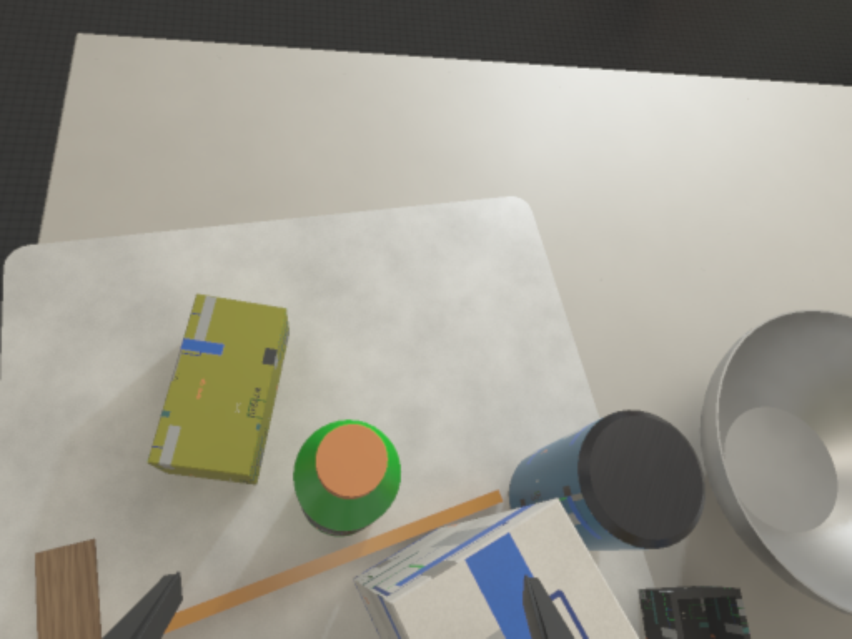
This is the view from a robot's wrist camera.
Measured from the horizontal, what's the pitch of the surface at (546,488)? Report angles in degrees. 90
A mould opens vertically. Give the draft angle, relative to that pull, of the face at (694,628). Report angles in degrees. 90
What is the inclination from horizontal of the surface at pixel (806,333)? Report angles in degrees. 64
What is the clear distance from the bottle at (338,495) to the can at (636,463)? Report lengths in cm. 8
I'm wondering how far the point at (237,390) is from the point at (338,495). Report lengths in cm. 13
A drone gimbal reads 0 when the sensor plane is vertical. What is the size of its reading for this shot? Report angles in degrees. 66
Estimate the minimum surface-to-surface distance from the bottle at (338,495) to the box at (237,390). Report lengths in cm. 3
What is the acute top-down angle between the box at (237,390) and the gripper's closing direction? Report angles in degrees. 84
